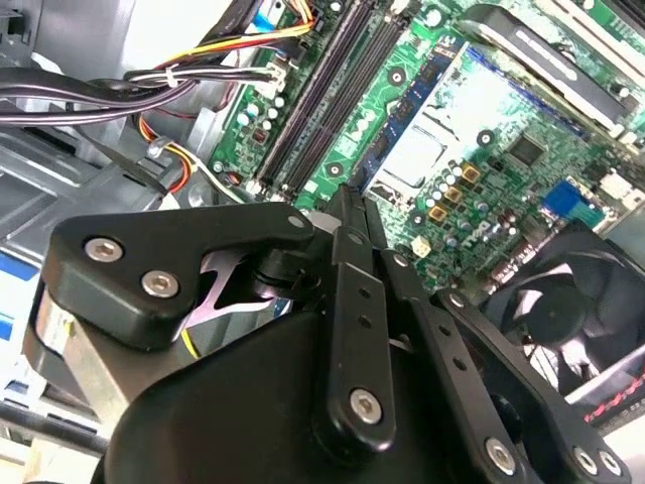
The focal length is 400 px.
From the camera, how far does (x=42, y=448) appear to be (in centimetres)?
41.3

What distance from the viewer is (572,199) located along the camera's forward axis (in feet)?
0.924

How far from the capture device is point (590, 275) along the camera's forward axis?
22.2 cm

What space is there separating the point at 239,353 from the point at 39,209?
0.557 feet

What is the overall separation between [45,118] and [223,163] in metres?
0.119

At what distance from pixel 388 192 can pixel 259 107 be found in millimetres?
109

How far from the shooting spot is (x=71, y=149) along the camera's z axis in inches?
11.78

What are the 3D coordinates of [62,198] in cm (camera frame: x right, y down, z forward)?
(-13.0, -2.0, 20.0)

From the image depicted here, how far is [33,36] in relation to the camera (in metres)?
0.270

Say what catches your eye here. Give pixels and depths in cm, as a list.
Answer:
- slot rails (317, 96): 26.0 cm
- processor socket (418, 151): 27.5 cm

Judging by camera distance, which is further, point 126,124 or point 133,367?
point 126,124

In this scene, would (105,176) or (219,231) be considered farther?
(105,176)

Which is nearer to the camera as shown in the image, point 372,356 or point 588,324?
point 372,356

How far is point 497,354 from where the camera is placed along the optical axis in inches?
4.06

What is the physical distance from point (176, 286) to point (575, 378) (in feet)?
0.683

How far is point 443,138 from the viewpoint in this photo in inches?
10.61

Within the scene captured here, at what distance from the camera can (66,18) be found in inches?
10.43

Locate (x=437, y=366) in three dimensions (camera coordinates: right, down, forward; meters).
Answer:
(0.024, 0.026, 0.081)
